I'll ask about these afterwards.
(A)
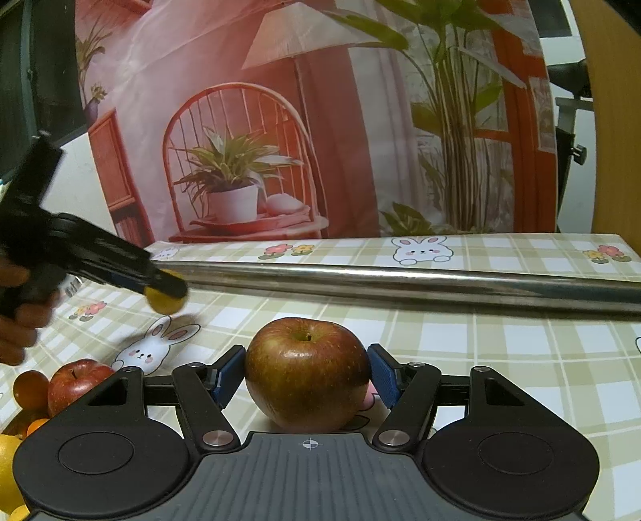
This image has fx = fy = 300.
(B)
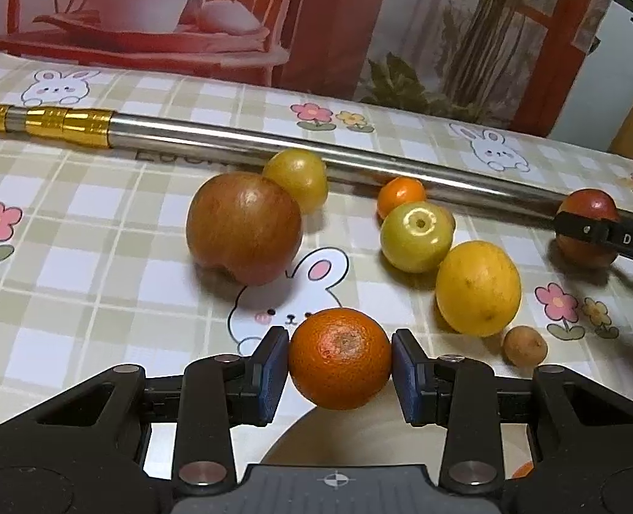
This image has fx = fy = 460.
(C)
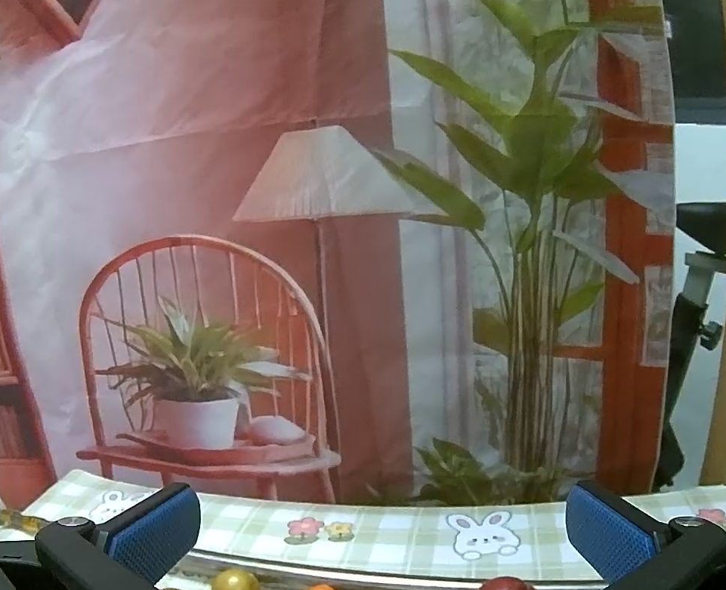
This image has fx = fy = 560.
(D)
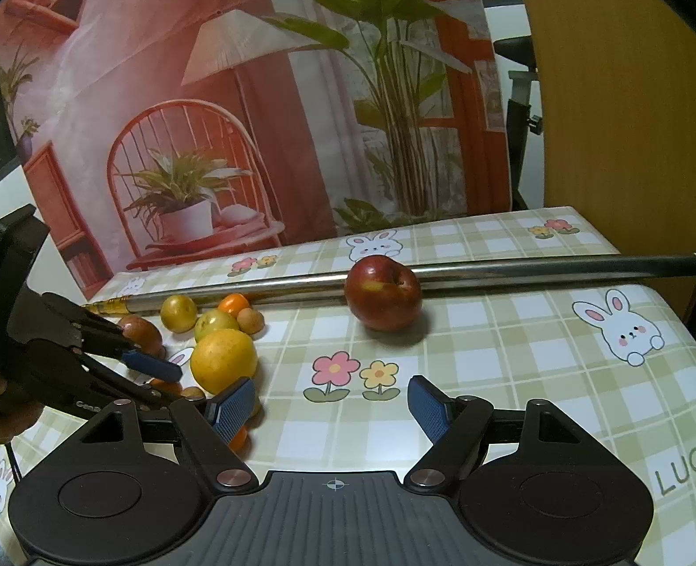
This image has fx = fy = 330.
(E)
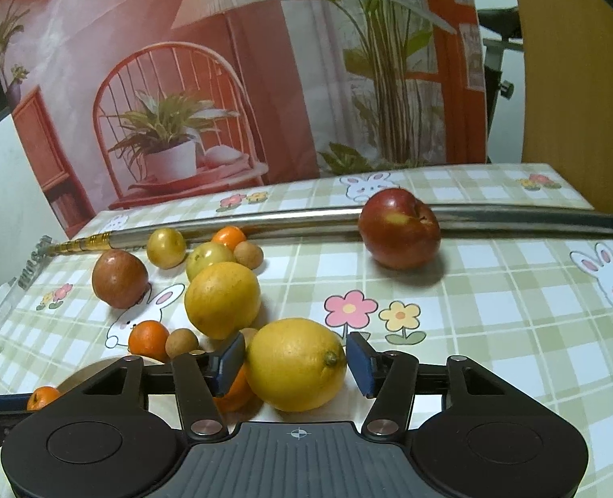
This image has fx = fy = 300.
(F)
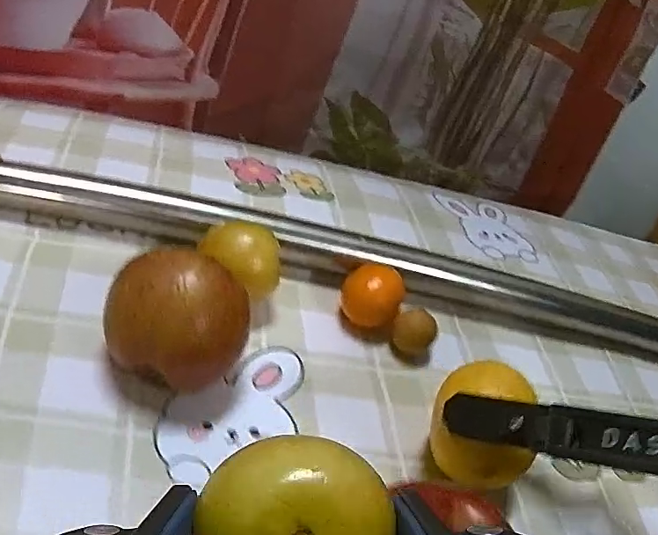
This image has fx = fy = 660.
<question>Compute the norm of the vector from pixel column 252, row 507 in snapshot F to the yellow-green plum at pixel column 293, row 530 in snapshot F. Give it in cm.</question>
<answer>0.9 cm</answer>
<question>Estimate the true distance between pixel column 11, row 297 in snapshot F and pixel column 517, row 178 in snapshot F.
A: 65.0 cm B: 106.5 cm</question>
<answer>A: 65.0 cm</answer>
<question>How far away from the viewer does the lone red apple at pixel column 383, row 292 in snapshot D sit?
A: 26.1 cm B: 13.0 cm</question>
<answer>A: 26.1 cm</answer>
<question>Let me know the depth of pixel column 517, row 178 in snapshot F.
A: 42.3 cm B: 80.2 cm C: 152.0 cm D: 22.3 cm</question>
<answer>B: 80.2 cm</answer>
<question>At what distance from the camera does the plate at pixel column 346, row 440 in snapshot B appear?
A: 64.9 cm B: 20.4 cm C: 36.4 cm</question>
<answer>B: 20.4 cm</answer>
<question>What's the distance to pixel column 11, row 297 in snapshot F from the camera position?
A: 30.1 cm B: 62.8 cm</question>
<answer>A: 30.1 cm</answer>
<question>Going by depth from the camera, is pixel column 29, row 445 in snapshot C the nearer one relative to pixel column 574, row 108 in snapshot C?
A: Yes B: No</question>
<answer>B: No</answer>
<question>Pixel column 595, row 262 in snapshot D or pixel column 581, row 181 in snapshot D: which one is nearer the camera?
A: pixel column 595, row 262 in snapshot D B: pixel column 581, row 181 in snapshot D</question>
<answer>A: pixel column 595, row 262 in snapshot D</answer>
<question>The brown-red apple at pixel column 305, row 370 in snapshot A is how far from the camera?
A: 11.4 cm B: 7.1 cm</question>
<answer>A: 11.4 cm</answer>
